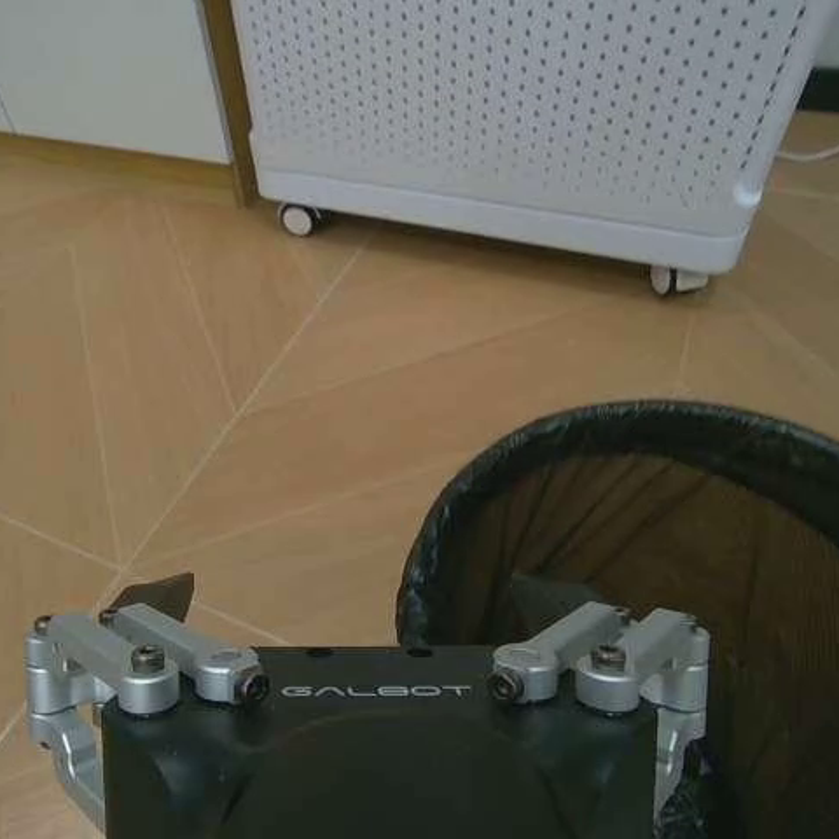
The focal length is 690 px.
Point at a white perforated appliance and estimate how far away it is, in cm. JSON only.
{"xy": [593, 126], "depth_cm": 65.6}
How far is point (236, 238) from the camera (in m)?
0.993
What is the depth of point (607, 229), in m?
0.725
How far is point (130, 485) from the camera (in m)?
0.721
